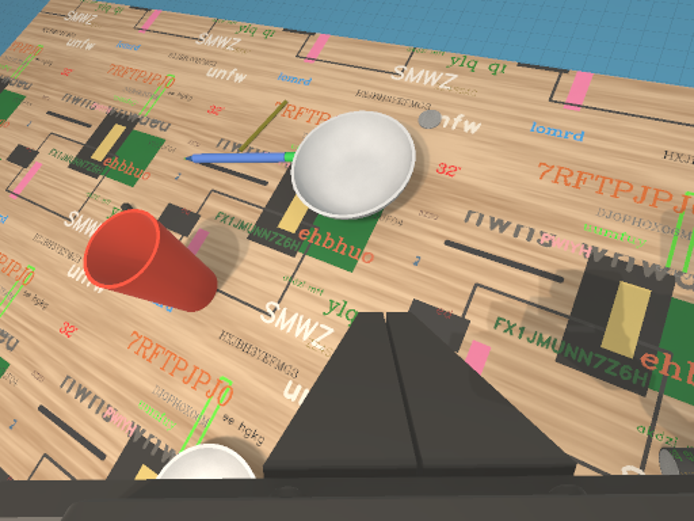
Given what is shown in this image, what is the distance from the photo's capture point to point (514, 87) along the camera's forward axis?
405 mm

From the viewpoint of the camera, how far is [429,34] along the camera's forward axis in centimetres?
130.0

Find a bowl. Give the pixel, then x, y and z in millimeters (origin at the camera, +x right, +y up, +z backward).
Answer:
(353, 164), at (6, 97, -410)

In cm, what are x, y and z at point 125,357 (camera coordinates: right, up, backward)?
(-21.5, -9.4, -39.1)

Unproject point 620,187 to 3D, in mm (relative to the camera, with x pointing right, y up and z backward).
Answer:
(230, 61, -341)

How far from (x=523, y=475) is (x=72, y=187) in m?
0.59

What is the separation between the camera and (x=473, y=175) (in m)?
0.38

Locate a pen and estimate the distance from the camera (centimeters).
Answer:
[243, 158], 44.2 centimeters

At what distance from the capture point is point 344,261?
14.77 inches

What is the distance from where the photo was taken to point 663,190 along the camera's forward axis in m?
0.33

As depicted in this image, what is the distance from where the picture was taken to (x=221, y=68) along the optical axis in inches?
20.59

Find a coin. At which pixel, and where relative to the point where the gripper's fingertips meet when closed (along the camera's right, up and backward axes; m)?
[430, 118], offset (0.076, 0.164, -0.308)

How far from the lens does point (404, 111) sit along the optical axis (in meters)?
0.43

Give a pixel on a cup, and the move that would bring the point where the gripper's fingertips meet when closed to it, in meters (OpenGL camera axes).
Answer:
[163, 272], offset (-0.153, 0.010, -0.211)

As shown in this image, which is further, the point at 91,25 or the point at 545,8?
the point at 545,8

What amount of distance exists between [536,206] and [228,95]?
37.9 centimetres

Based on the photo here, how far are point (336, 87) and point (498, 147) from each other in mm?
196

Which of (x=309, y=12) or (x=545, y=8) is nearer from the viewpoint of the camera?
(x=545, y=8)

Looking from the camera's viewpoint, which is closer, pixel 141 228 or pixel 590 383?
pixel 590 383

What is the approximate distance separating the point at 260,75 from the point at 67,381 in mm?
400

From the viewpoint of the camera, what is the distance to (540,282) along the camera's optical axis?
326 mm
